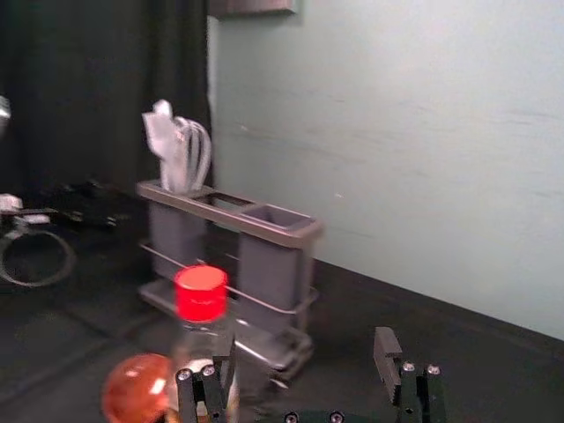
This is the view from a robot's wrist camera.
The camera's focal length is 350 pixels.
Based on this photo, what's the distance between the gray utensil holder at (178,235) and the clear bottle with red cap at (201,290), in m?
Roughly 0.236 meters.

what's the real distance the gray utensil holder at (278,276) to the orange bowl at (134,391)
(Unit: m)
It comes to 0.171 meters.

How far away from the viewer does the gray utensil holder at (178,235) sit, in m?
0.415 meters, roughly.

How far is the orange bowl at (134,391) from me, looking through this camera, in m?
Maybe 0.319 meters.

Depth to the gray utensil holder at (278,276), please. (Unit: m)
Estimated at 0.339 meters.

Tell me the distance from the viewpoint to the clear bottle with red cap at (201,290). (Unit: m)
Estimated at 0.193 meters.

